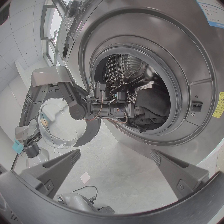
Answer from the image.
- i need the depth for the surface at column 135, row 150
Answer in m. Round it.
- 0.50 metres.
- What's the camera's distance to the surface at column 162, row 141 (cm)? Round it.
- 23 centimetres.
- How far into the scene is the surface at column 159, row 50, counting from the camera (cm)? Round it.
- 9 centimetres.
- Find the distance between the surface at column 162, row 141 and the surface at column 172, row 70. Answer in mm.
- 236 millimetres.
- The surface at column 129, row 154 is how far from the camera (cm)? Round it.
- 54 centimetres.
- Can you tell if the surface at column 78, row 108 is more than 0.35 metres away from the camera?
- No.
